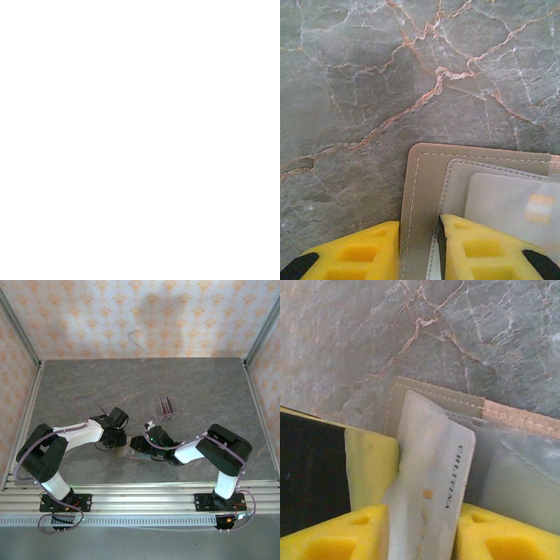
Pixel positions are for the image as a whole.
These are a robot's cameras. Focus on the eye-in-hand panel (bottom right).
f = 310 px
Query: In this image, how far are the gripper's fingertips from the pale card at (431, 467)?
Result: 0.015 m
